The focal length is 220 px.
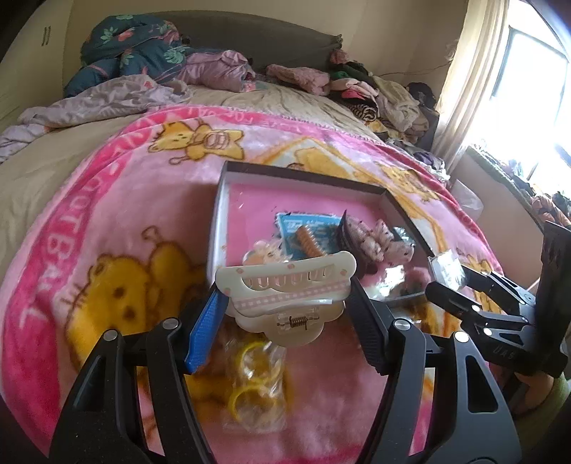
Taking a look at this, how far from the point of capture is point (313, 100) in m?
1.193

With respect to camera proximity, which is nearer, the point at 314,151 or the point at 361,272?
the point at 361,272

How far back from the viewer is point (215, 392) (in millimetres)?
133

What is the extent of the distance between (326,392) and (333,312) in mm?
113

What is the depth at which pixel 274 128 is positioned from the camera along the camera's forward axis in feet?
1.870

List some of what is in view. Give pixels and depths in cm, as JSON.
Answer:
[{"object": "brown comb clip", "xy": [309, 243], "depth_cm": 26.0}, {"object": "pink blanket", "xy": [118, 221], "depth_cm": 21.4}, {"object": "open box", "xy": [303, 175], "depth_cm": 34.9}]

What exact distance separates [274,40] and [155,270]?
6.556 ft

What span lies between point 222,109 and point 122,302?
59.3cm

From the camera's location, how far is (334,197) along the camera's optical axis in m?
0.376

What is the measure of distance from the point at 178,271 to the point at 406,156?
2.665 ft

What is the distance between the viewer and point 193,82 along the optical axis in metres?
0.932

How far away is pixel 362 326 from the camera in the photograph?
0.085 m

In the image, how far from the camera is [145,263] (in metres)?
0.190

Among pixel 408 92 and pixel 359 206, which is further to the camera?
pixel 408 92

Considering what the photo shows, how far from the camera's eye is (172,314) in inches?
6.53

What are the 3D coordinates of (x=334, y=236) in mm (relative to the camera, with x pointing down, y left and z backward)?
(12, -68, -298)

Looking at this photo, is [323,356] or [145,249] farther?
[145,249]

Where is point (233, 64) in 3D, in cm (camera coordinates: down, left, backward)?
(-85.2, 27.1, -89.6)
